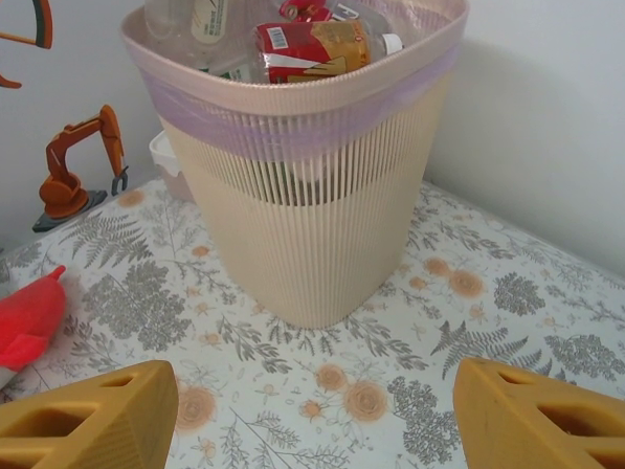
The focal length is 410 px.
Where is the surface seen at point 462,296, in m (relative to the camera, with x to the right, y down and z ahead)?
(0.179, 0.074, 0.491)

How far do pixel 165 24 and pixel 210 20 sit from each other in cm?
6.0

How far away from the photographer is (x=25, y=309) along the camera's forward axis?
437 millimetres

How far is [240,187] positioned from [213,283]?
22.7 centimetres

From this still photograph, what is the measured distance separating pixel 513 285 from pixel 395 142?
286 millimetres

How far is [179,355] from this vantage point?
0.453 metres

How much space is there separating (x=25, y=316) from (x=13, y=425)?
17.62 inches

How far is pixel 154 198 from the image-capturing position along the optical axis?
64.6cm

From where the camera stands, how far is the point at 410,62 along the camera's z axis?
273 millimetres

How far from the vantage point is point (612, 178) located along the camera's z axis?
49.5 cm

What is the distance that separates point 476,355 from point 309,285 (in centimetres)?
19.8

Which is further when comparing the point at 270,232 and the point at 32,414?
the point at 270,232

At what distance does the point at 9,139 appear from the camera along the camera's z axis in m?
0.572

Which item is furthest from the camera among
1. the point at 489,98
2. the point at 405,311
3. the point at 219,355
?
the point at 489,98

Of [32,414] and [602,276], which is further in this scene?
[602,276]

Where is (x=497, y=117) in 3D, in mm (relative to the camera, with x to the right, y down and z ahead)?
(254, -160, 561)

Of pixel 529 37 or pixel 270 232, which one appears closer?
pixel 270 232

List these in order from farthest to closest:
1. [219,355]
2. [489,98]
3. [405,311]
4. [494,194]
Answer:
[494,194] > [489,98] > [405,311] > [219,355]

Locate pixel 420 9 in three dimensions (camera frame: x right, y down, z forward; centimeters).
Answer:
(10.2, -21.3, 38.6)

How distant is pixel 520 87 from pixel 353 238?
0.333 m

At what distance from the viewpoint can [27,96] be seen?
0.561 m

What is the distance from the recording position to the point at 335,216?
1.095ft

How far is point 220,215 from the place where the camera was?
1.297 ft
